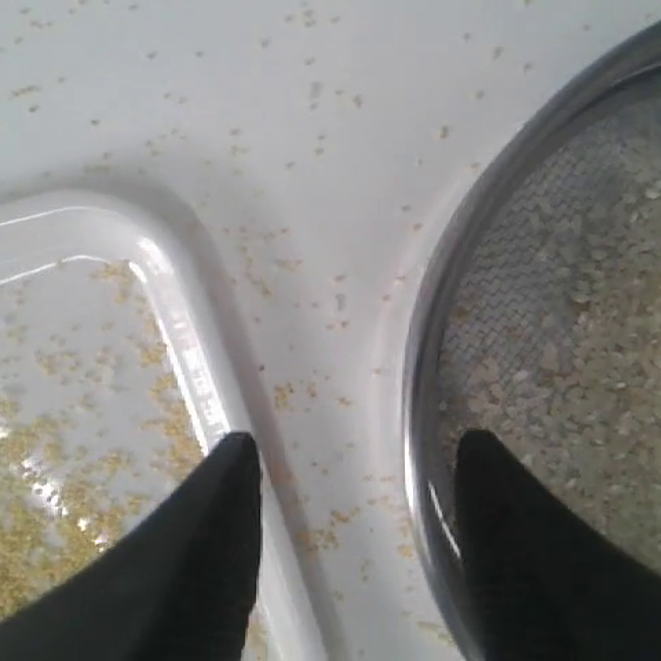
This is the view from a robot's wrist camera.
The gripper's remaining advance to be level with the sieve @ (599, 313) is 8.0 centimetres.
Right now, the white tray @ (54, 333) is 11.5 centimetres from the gripper tips.
